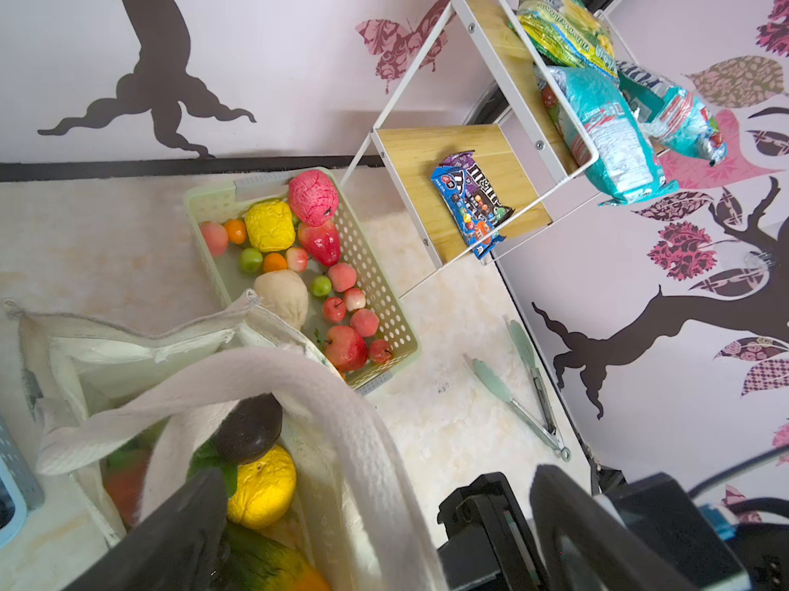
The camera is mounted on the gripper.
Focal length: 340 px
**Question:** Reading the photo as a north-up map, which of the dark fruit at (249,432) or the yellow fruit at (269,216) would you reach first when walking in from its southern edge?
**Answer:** the dark fruit

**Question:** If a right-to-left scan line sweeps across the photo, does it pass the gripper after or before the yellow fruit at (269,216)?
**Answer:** before

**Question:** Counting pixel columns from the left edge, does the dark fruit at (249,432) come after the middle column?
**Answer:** no

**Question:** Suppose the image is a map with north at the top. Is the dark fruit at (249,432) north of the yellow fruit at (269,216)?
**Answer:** no

